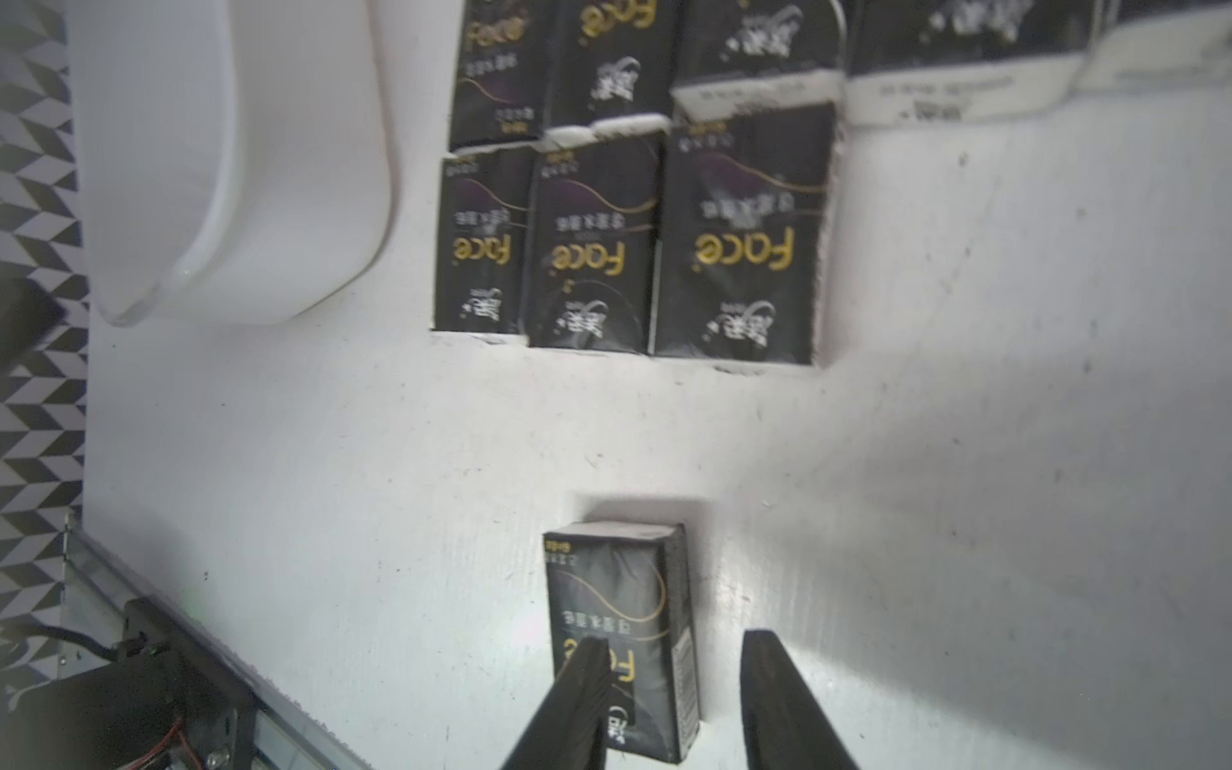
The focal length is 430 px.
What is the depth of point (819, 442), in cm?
12.3
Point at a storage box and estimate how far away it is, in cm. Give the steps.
Position in the image: (751, 169)
Edge pixels: (663, 224), (826, 236)
Apparent size = sqrt((826 - 663)**2 + (236 - 224)**2) = 163 px
Real size ~ 4.2 cm
Distance = focal length * real size / apparent size = 430 * 4.2 / 163 = 11.1 cm
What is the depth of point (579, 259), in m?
0.132
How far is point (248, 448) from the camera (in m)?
0.262
